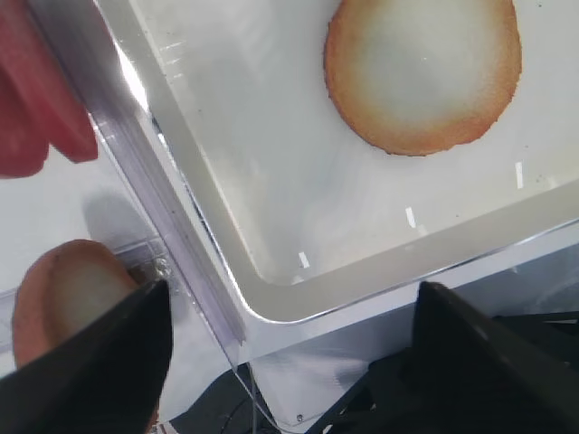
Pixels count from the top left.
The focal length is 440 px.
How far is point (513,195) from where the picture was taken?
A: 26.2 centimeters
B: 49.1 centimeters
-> A
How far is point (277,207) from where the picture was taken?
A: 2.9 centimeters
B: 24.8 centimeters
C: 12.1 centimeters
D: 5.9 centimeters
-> B
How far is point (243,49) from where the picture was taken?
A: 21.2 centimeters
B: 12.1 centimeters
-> A
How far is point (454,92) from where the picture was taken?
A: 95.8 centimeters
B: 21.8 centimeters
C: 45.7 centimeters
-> B
